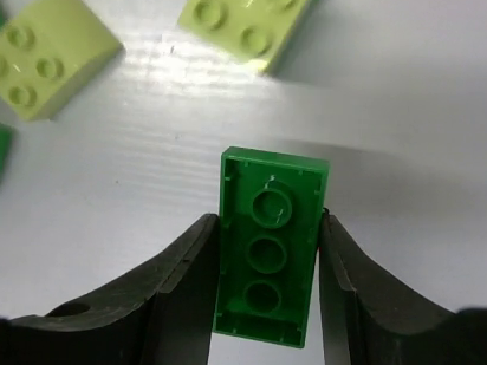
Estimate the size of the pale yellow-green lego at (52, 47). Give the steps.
Actual span ≈ 5.0 cm
Edge pixels: (1, 97), (90, 11)
Span in the image = √((90 - 1)² + (97 - 11)²) = 124 px
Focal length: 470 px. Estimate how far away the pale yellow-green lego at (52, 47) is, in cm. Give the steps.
Depth = focal length · actual span / span in the image = 470 · 5.0 / 124 = 19.0 cm
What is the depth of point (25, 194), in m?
0.210
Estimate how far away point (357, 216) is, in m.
0.208
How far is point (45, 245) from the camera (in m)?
0.214
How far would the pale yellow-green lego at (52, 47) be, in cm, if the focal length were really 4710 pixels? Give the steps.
Depth = focal length · actual span / span in the image = 4710 · 5.0 / 124 = 189.9 cm
